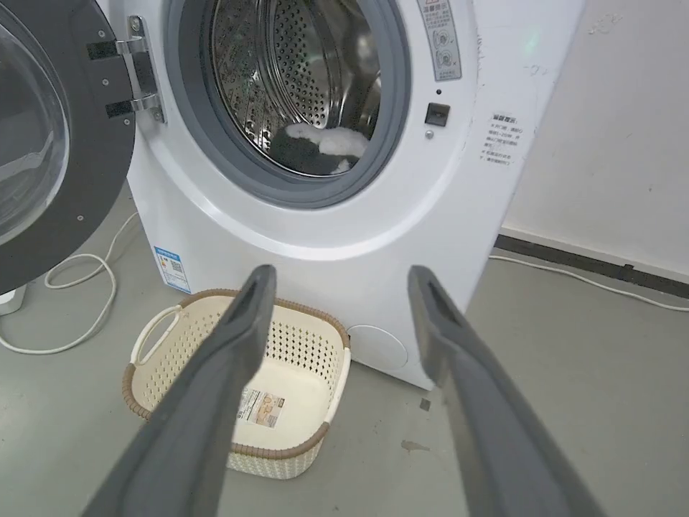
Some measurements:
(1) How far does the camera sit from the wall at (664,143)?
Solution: about 72.0 centimeters
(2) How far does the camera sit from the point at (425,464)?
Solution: about 55.4 centimeters
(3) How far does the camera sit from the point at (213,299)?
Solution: about 60.0 centimeters
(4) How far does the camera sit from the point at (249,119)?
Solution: about 61.1 centimeters
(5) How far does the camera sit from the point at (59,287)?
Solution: about 78.9 centimeters
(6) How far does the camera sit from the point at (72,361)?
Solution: about 64.4 centimeters
